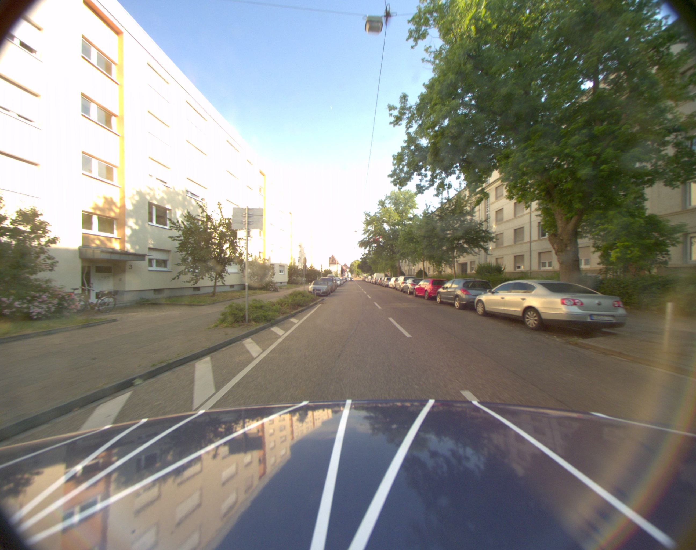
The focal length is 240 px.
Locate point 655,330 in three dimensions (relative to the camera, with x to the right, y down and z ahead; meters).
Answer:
(8.84, 1.53, 7.06)

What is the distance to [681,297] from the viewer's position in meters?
8.12

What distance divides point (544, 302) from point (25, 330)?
14.3 metres

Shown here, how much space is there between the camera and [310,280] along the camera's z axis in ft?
205

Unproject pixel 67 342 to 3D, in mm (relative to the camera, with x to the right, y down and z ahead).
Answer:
(-7197, 1657, 6233)

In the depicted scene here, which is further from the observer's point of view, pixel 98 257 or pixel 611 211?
pixel 98 257

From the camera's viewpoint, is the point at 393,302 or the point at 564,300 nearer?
the point at 564,300

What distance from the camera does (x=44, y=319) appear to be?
7.73 meters

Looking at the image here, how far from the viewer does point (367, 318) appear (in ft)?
32.6

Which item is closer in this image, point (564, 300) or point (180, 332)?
point (564, 300)

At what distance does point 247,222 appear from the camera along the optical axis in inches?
318

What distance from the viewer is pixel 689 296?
770 centimetres

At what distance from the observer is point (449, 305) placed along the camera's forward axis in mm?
12559

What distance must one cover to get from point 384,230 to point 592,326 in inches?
1978

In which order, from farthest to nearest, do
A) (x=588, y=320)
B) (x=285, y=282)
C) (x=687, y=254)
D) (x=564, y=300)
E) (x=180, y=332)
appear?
(x=285, y=282) > (x=687, y=254) > (x=180, y=332) > (x=564, y=300) > (x=588, y=320)

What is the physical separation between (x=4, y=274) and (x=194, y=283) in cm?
824

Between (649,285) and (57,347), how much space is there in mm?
18429

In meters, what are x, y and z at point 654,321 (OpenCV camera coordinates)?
(10.02, 1.45, 8.03)

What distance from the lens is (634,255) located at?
9.72 meters

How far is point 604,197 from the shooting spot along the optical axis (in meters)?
10.0

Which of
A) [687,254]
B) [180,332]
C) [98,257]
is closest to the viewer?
[180,332]

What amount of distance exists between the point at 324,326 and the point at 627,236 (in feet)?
41.7

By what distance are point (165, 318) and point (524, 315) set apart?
1282 centimetres
